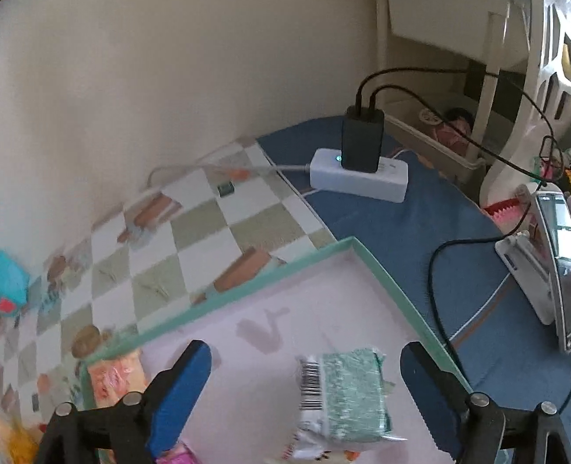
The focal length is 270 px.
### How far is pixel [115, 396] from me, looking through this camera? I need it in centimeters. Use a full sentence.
In camera coordinates, pixel [115, 396] has a depth of 15.0 cm.

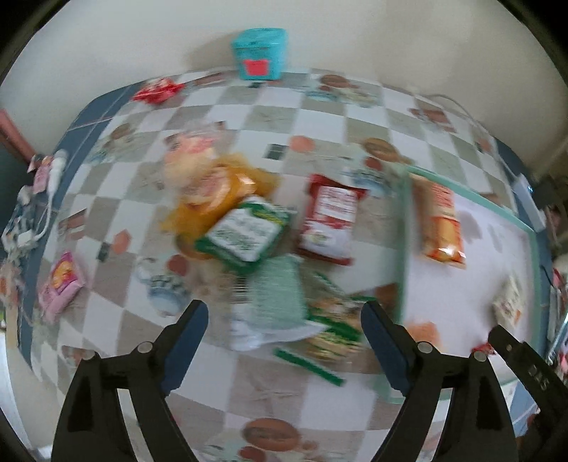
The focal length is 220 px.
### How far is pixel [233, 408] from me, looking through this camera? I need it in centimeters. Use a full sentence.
In camera coordinates, pixel [233, 408] has a depth of 15.0 cm.

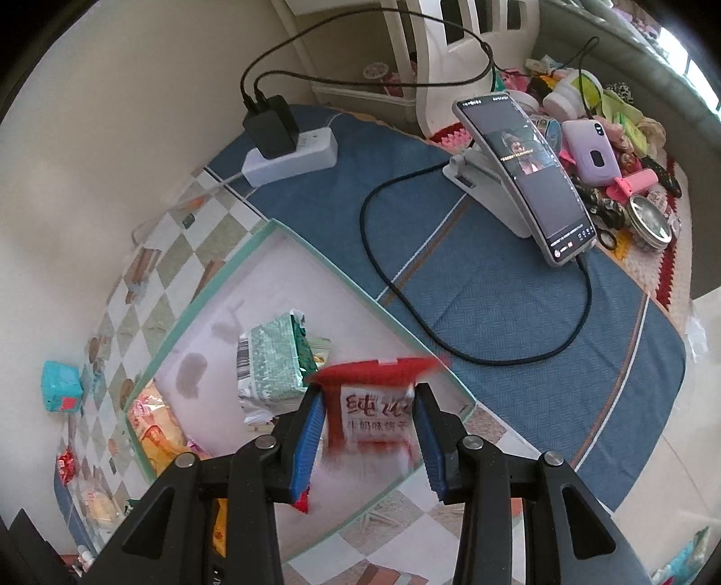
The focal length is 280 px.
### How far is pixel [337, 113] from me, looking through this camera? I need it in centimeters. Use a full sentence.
In camera coordinates, pixel [337, 113] has a depth of 31.9 cm.

